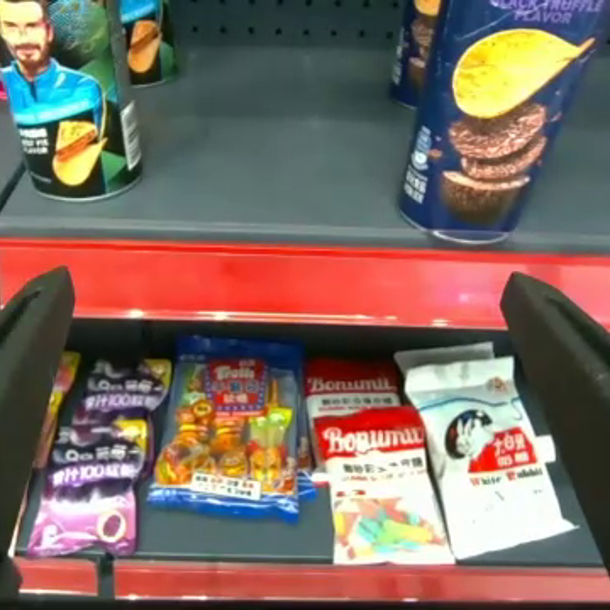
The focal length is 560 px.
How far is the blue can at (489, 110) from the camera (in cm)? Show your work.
Physical span ~ 6.1 cm
Edges: (423, 93), (558, 128)
Span in the image = sqrt((558 - 423)**2 + (128 - 93)**2) = 139 px
Distance = focal length * physical span / span in the image = 560 * 6.1 / 139 = 24.6 cm
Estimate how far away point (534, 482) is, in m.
0.611
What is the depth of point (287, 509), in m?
0.580
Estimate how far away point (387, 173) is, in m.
0.332
